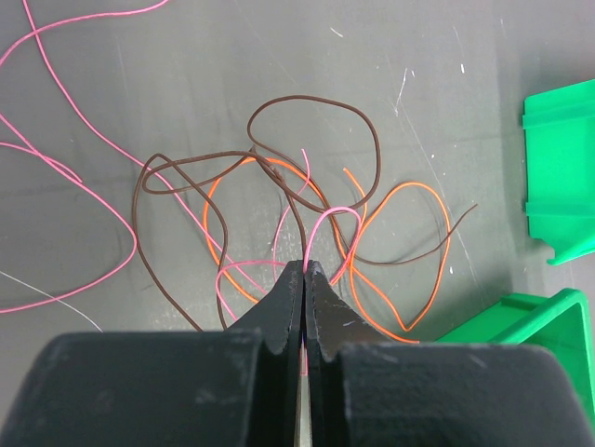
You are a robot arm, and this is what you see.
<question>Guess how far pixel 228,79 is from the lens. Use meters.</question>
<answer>Around 0.237 meters.</answer>
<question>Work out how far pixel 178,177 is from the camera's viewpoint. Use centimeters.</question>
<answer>It's roughly 22.6 centimeters from the lens.</answer>
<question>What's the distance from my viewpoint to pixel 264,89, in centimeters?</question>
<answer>It's about 24.9 centimeters away.</answer>
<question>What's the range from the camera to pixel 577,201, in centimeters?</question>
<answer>About 33.6 centimeters.</answer>
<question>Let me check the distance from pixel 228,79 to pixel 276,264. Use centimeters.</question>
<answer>About 12.8 centimeters.</answer>
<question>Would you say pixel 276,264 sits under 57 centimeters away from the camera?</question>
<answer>Yes</answer>
